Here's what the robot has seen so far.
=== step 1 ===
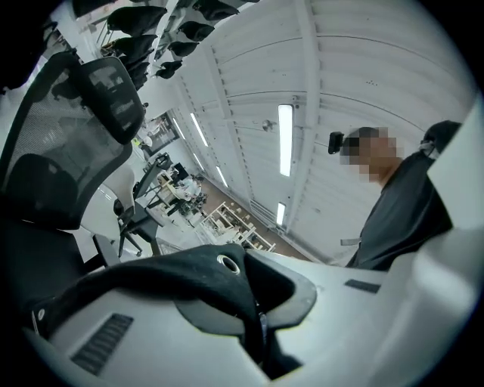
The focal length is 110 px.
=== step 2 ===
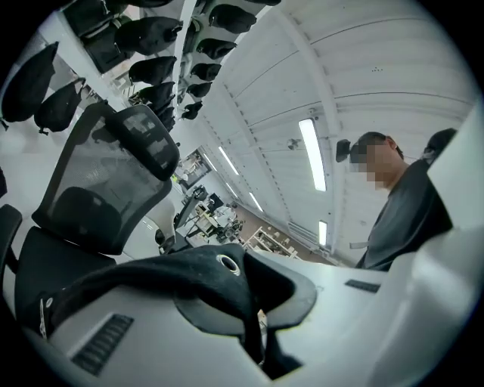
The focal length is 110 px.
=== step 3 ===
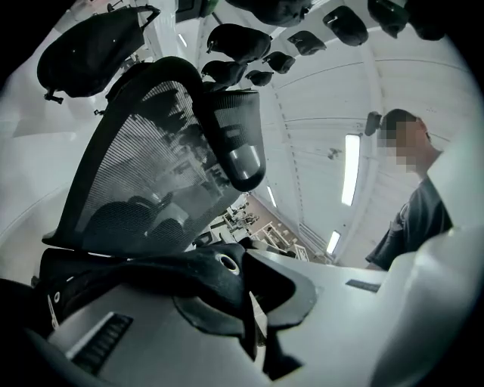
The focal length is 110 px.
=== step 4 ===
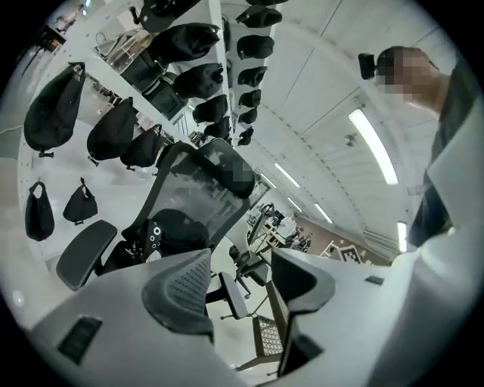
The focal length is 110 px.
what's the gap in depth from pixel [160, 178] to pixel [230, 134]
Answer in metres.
roughly 0.85 m

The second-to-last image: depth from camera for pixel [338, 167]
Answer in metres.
roughly 1.80 m

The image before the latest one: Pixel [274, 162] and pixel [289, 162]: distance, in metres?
roughly 0.95 m

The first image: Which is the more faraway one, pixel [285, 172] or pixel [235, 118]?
pixel [235, 118]

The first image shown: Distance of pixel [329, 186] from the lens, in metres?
roughly 1.89 m

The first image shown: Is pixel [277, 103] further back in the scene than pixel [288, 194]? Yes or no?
no

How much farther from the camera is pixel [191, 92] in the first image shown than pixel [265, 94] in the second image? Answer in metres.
1.21 m

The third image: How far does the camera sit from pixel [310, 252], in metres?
roughly 3.81 m

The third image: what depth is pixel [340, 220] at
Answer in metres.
roughly 2.40 m

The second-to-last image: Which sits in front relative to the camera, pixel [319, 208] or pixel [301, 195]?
pixel [319, 208]

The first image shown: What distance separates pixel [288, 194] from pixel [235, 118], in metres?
roughly 2.46 m

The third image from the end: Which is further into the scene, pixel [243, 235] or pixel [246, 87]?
pixel [243, 235]

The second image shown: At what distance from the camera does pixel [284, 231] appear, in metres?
roughly 4.72 m

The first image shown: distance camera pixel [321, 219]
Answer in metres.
roughly 2.61 m

